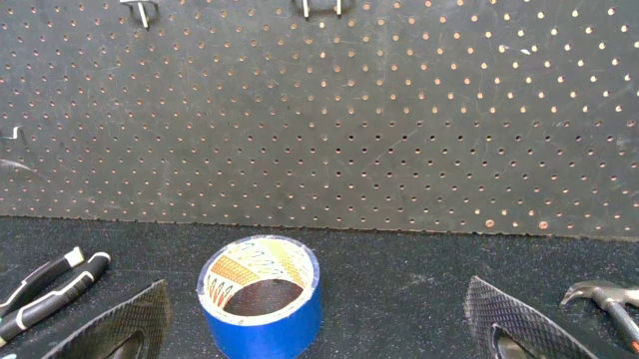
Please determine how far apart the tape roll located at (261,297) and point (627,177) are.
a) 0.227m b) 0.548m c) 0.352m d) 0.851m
c
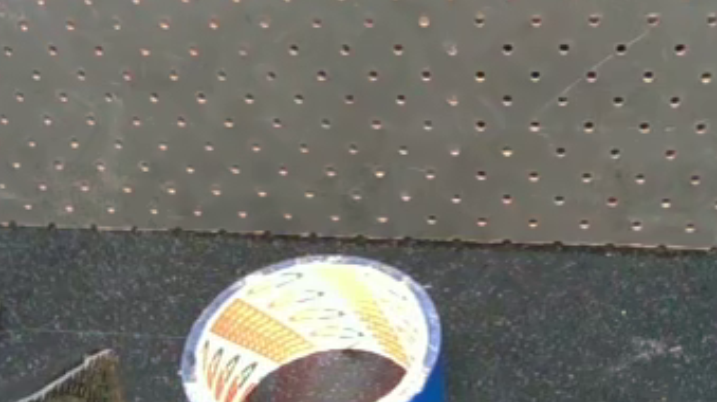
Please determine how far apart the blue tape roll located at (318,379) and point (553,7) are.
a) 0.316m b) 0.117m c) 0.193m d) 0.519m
c
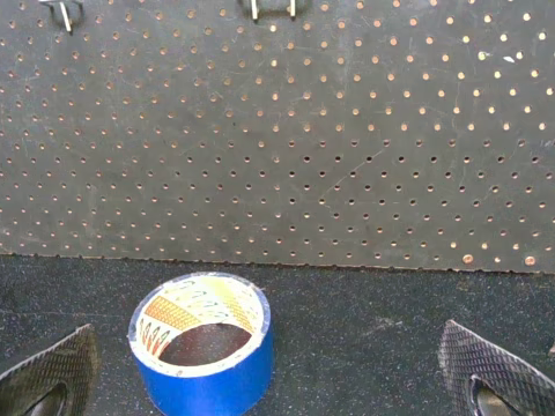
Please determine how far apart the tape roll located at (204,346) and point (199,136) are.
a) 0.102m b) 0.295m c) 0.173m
c
